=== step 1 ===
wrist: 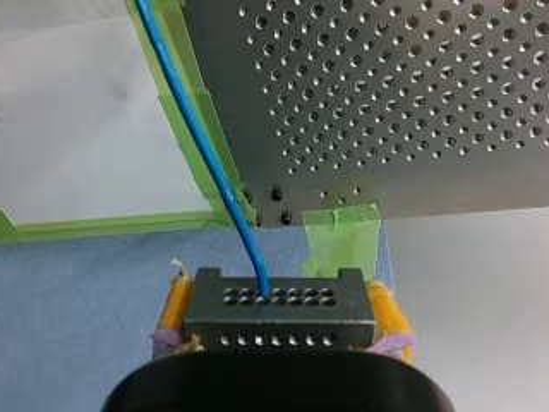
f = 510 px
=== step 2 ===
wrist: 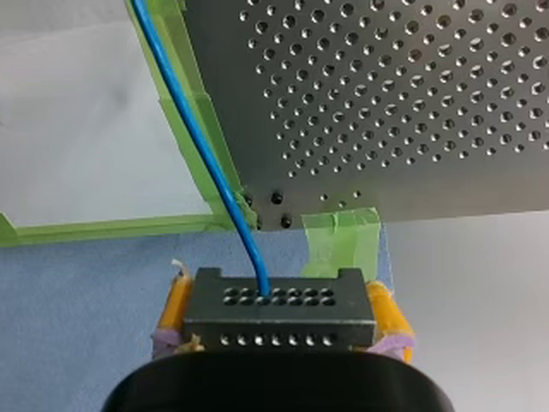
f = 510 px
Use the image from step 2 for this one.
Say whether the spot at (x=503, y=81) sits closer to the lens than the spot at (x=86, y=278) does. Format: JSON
{"answer": true}
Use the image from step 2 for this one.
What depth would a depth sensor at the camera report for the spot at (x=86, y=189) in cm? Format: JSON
{"answer_cm": 52}
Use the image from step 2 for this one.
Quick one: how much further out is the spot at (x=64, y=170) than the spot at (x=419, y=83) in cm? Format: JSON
{"answer_cm": 13}
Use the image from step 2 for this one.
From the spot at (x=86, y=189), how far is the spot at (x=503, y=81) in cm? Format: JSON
{"answer_cm": 39}
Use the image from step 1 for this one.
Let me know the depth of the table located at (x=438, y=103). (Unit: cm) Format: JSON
{"answer_cm": 39}
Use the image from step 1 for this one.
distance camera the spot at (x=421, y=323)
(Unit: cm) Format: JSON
{"answer_cm": 71}
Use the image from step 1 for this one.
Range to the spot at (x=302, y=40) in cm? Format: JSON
{"answer_cm": 37}
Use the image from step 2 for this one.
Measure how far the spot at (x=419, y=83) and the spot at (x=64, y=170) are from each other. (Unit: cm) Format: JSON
{"answer_cm": 34}
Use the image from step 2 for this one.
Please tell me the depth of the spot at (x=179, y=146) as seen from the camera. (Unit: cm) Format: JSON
{"answer_cm": 45}
